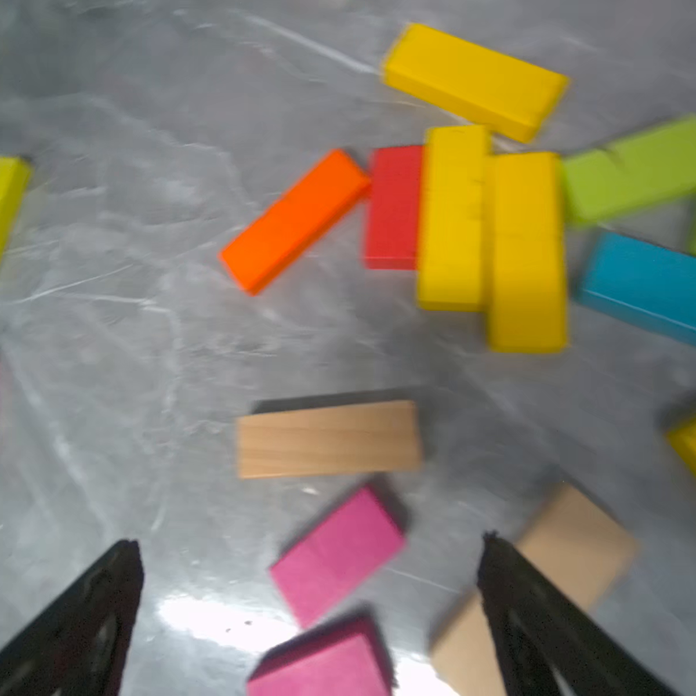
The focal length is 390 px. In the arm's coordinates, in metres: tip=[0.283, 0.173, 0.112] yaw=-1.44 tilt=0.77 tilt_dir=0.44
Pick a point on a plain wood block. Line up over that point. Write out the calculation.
Plain wood block: at (328, 437)
Where the gripper would land: (350, 513)
Error right in the image: about -0.010 m
Error up in the image: about 0.032 m
Image right, in the arm's axes = (cos(yaw), sin(yaw)) = (cos(-1.44), sin(-1.44)) = (0.130, -0.991)
Image up, in the arm's axes = (-sin(yaw), cos(yaw)) = (0.991, 0.130)
Move = error right * image right + error up * image up = -0.010 * (0.130, -0.991) + 0.032 * (0.991, 0.130) = (0.030, 0.014) m
New position = tip + move = (0.283, 0.173) + (0.030, 0.014) = (0.313, 0.187) m
Distance to move = sqrt(0.030^2 + 0.014^2) = 0.033 m
Lined up to begin with (within 0.02 m)? 0.033 >= 0.02, so no
